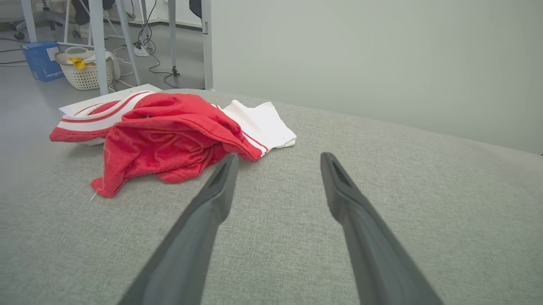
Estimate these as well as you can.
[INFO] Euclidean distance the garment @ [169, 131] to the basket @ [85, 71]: 110.7 centimetres
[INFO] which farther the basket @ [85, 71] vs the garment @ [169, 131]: the basket
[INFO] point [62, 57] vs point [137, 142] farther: point [62, 57]
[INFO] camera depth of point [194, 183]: 22.3 centimetres
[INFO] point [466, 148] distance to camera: 37.1 centimetres
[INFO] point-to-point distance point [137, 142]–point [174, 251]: 18.2 centimetres
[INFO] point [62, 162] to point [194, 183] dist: 16.0 centimetres
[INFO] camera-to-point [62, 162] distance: 23.0 centimetres
